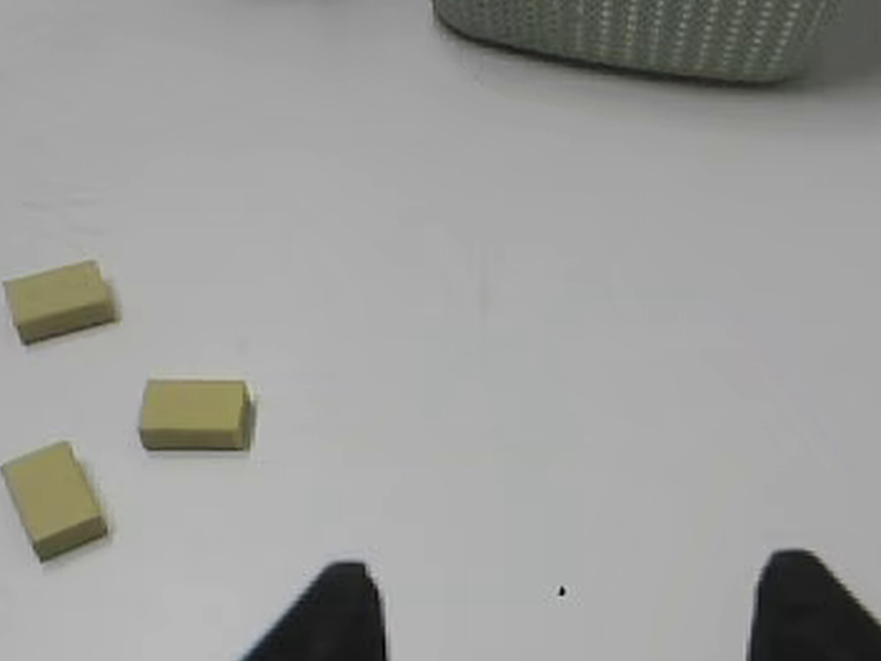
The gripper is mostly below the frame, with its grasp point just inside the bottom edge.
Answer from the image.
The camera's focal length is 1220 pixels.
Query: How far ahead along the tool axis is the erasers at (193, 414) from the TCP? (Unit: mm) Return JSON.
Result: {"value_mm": 253}
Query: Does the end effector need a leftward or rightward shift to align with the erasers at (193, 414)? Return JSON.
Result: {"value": "left"}
